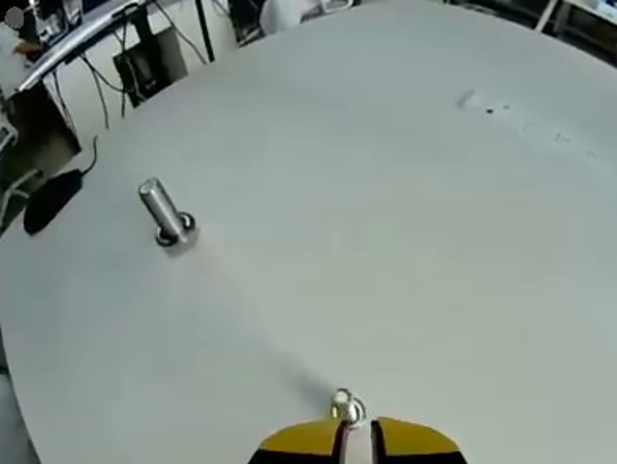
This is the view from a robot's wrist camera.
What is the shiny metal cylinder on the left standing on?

The white table

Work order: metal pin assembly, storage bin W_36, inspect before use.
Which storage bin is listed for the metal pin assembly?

W_36

Let me know the depth of the white table located at (482,212). Measure in millimeters. Number only.

246

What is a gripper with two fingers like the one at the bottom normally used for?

Grasping and picking up objects

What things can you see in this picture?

A pale tabletop with a shiny metal cylinder, a small shiny metal piece, a dark object with a cord, yellow and black gripper fingers, and cables in the background.

